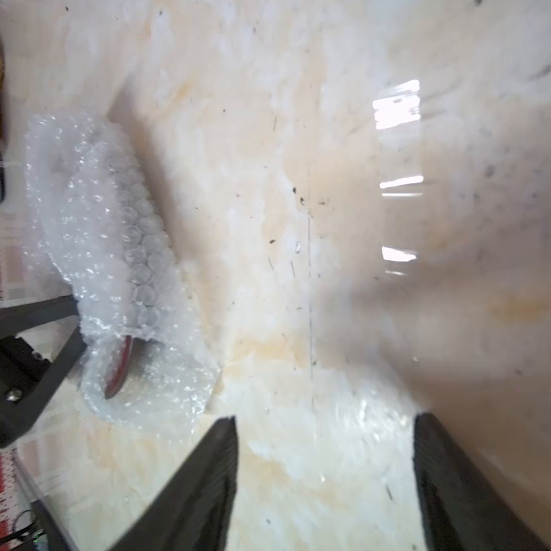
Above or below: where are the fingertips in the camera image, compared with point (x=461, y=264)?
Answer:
below
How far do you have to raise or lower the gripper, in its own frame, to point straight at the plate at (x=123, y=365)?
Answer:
down 1.7 in
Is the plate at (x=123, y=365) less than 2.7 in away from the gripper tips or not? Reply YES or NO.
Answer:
NO
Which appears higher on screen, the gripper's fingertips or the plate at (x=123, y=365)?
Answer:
the plate at (x=123, y=365)
